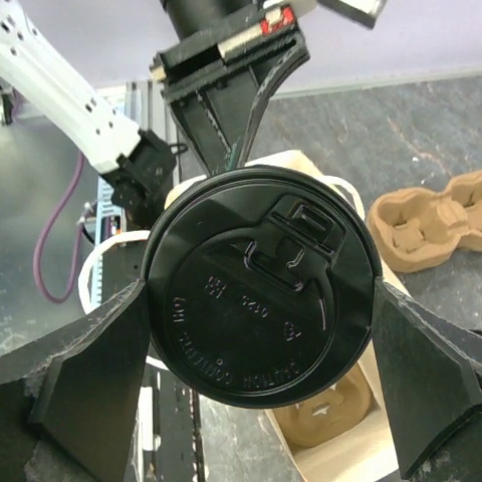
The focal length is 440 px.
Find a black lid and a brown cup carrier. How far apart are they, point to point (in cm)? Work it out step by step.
Black lid: pixel (261, 266), depth ≈ 14.8 cm
Brown cup carrier: pixel (477, 216), depth ≈ 60.7 cm
Offset across the image ≈ 30.0 cm
Depth offset = 60.7 − 14.8 = 45.9 cm
Straight-line distance = √(offset across the image² + depth offset²) = √(30.0² + 45.9²) = 54.8 cm
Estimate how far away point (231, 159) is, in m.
0.312
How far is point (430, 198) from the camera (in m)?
0.584
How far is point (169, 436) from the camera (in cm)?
50.1
